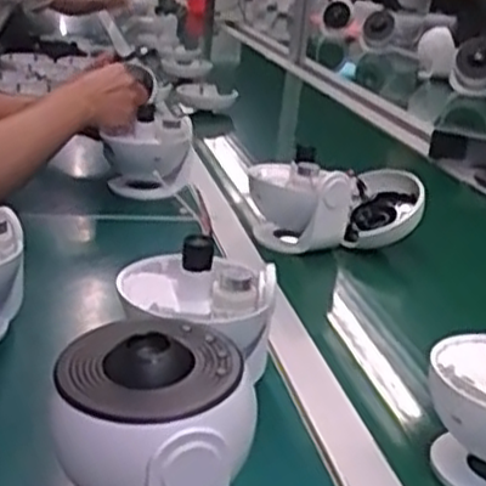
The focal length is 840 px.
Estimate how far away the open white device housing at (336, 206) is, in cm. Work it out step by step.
Opposite edges: (252, 201), (425, 189)
Actual span: about 20.0 cm
Span in pixels = sqrt((425 - 252)^2 + (201 - 189)^2) = 173 px
Distance from the camera = focal length * actual span / span in pixels = 840 * 20.0 / 173 = 97.1 cm
